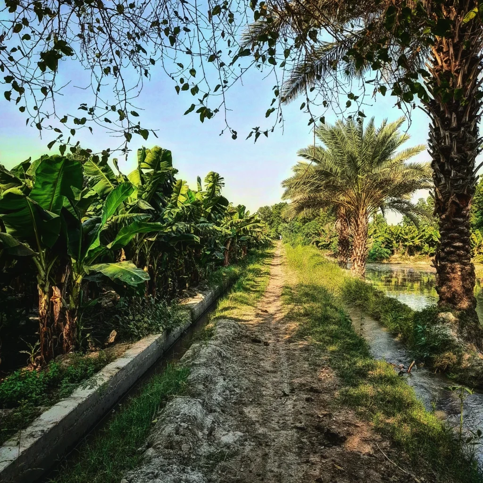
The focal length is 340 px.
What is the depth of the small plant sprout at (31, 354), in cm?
463.7
